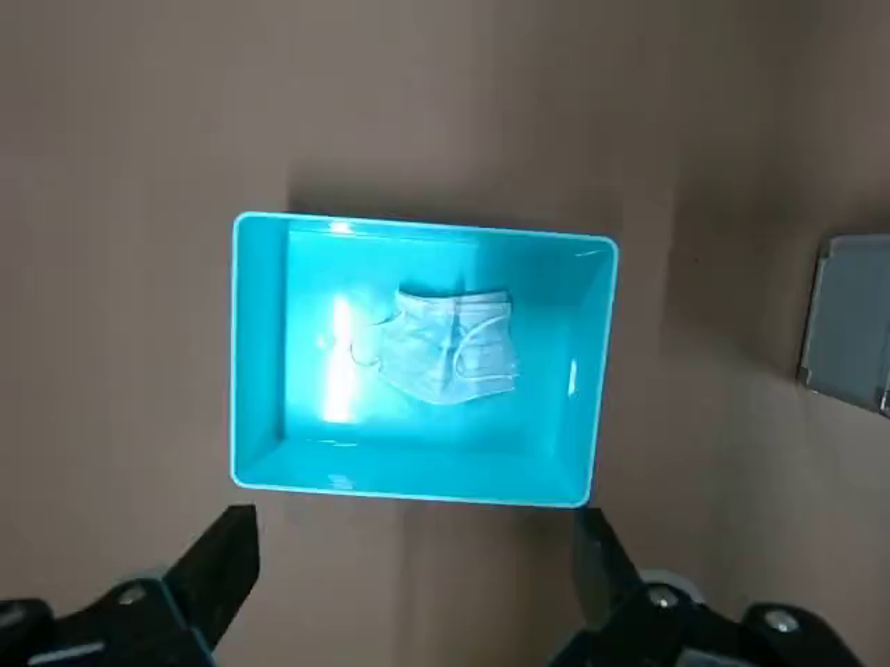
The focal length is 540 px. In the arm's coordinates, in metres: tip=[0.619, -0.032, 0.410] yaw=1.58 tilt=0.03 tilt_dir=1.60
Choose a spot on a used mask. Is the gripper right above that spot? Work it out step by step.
Used mask: pixel (447, 348)
Spot straight below the gripper: (433, 341)
Offset right in the image ≈ 0.014 m
Offset up in the image ≈ -0.007 m
Image right, in the arm's axes = (cos(yaw), sin(yaw)) = (cos(1.58), sin(1.58)) = (-0.009, 1.000)
Image up, in the arm's axes = (-sin(yaw), cos(yaw)) = (-1.000, -0.009)
Move = offset right × image right + offset up × image up = 0.014 × (-0.009, 1.000) + (-0.007) × (-1.000, -0.009) = (0.007, 0.014) m
Target = tip + move = (0.619, -0.032) + (0.007, 0.014) = (0.626, -0.018) m
Distance to move = √(0.007² + 0.014²) = 0.016 m
Lined up (within 0.02 m)? 0.016 < 0.02, so yes
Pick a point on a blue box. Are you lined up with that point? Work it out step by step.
Blue box: pixel (320, 424)
Spot straight below the gripper: (433, 341)
Offset right in the image ≈ -0.120 m
Offset up in the image ≈ -0.089 m
Image right, in the arm's axes = (cos(yaw), sin(yaw)) = (cos(1.58), sin(1.58)) = (-0.009, 1.000)
Image up, in the arm's axes = (-sin(yaw), cos(yaw)) = (-1.000, -0.009)
Move = offset right × image right + offset up × image up = -0.120 × (-0.009, 1.000) + (-0.089) × (-1.000, -0.009) = (0.090, -0.119) m
Target = tip + move = (0.619, -0.032) + (0.090, -0.119) = (0.709, -0.151) m
Distance to move = √(0.090² + (-0.119)²) = 0.149 m
Lined up (within 0.02 m)? 0.149 ≥ 0.02, so no
